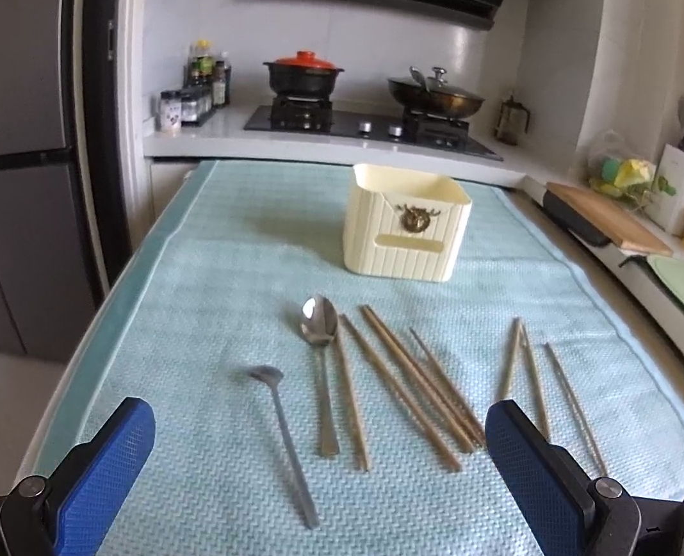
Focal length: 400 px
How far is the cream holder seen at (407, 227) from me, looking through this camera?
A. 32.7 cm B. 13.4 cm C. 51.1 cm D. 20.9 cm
C
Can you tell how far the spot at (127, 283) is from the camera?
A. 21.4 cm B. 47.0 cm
B
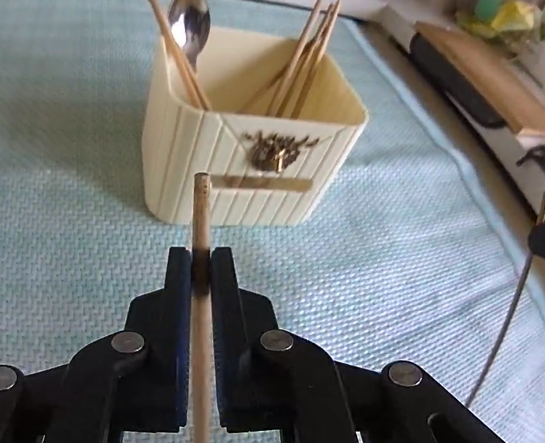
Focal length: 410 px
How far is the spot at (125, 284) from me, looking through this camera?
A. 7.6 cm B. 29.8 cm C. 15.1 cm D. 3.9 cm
B
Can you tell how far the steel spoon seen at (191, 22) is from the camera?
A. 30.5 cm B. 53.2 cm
A
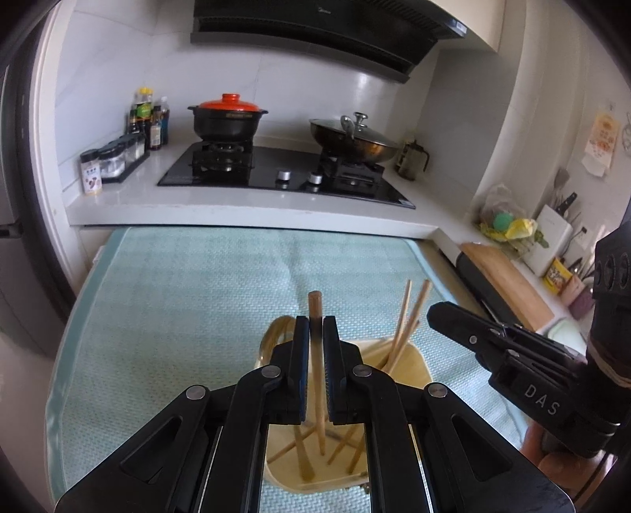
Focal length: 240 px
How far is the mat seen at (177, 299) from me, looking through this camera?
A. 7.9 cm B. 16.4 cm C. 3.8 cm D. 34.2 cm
D
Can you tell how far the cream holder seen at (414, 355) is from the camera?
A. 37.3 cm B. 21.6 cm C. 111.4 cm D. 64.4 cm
B
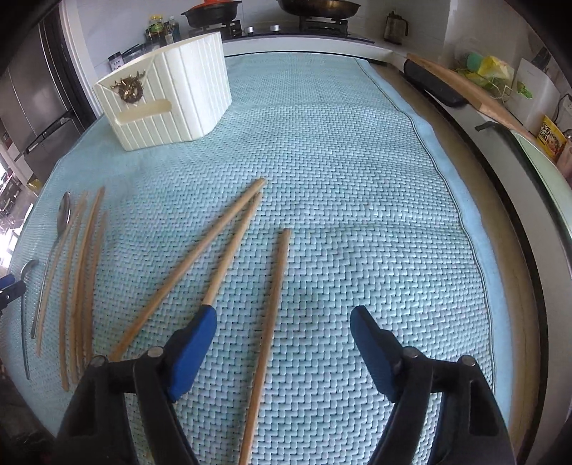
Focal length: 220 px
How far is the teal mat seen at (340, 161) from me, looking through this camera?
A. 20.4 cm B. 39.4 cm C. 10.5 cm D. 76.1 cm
A
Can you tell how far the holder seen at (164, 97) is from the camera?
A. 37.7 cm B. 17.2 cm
B
